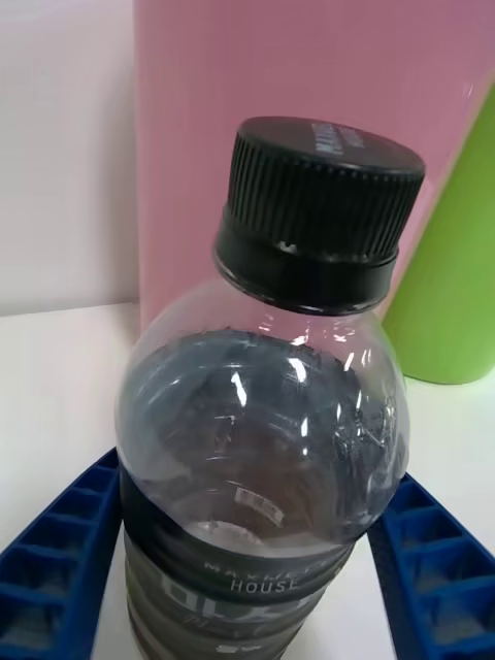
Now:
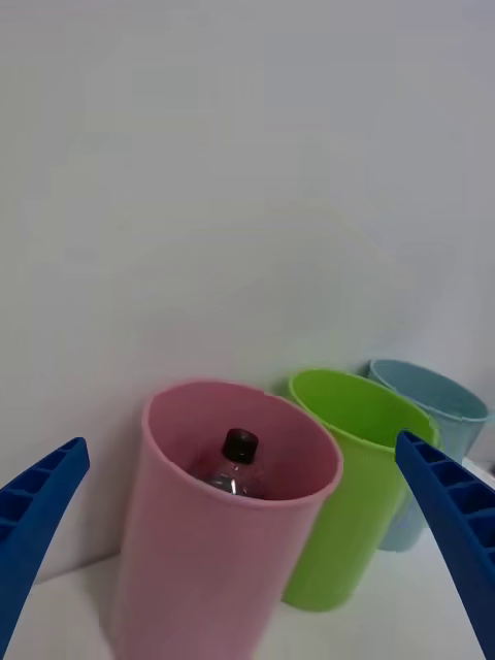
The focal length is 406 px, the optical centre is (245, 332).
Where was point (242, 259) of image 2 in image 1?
out of view
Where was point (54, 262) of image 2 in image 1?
out of view
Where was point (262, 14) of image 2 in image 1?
out of view
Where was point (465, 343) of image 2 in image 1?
out of view
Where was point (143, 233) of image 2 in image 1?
out of view
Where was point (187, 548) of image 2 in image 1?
[199, 135]
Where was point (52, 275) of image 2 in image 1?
out of view
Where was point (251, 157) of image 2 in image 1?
out of view
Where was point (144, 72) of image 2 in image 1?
out of view
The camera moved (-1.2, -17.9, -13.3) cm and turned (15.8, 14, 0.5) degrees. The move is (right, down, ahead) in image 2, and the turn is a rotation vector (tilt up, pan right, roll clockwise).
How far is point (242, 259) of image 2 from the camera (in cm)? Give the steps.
Match in image 1: out of view, so can't triangulate
Depth by eye ~ 38.8 cm
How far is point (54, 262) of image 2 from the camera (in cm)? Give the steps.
Match in image 1: out of view, so can't triangulate
Depth by eye ~ 29.0 cm
